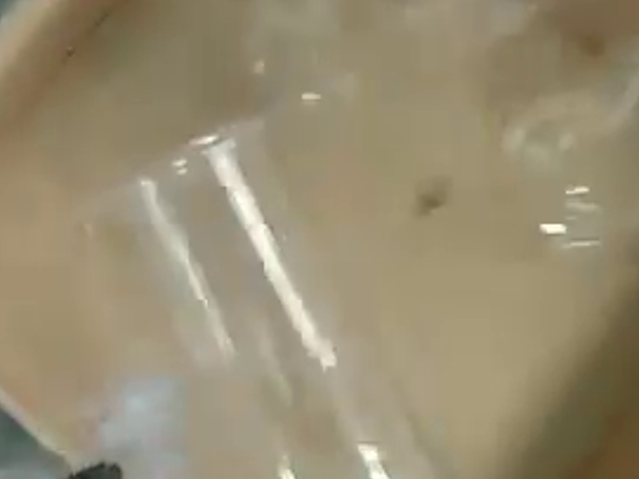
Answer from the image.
How far away from the viewer does the spot at (267, 315) sit?
0.220 metres.

distance from camera to the spot at (394, 234)?
0.232 metres.

What's the distance from my viewpoint to the spot at (597, 456)?
0.235 metres.

What's the range from the camera to the spot at (611, 199)?
0.250 metres.

In three-dimensional space, how far apart are the spot at (394, 234) and the spot at (168, 163)?
0.051 metres.

Work out how far the spot at (154, 71) is from the spot at (611, 199).
0.107 metres.

